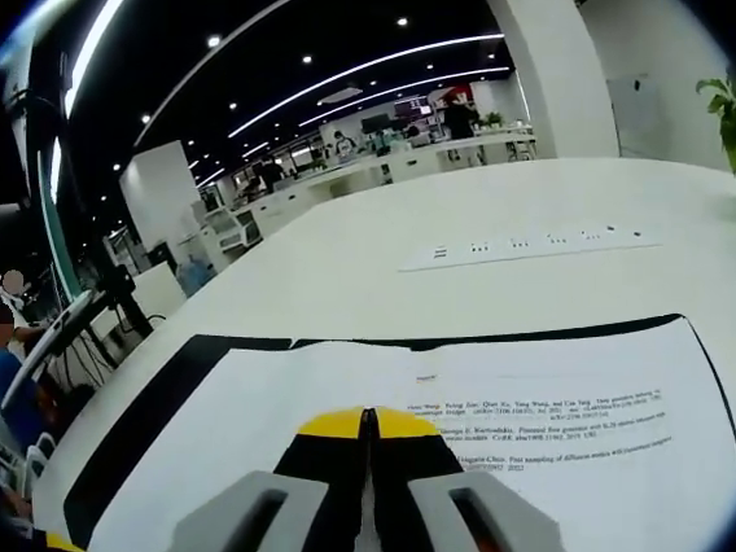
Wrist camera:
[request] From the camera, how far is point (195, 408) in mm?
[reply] Around 169 mm
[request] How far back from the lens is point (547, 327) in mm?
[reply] Around 141 mm
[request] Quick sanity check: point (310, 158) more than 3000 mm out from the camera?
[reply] Yes
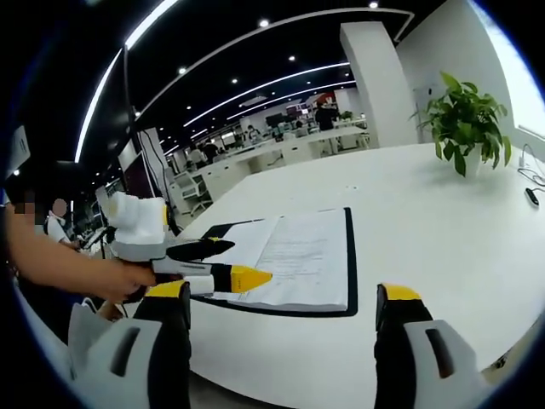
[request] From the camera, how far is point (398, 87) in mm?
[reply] Around 1764 mm
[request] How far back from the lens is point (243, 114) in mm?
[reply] Around 5546 mm
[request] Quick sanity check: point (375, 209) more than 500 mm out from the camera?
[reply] No
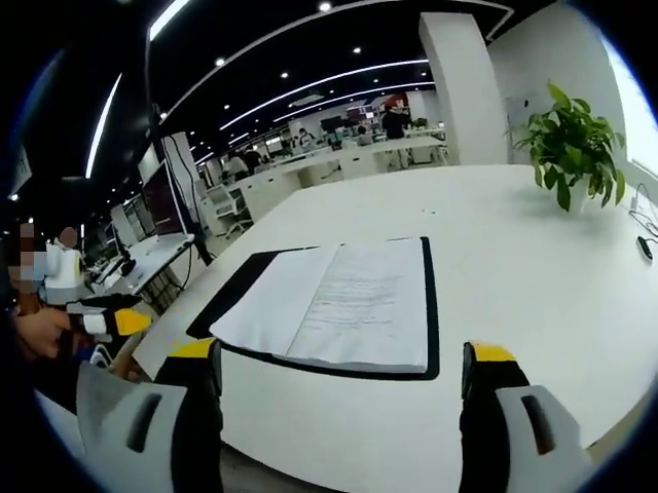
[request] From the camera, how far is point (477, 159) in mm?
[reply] Around 2120 mm
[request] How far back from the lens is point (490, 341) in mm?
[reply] Around 207 mm
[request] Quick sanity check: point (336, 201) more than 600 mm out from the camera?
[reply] Yes
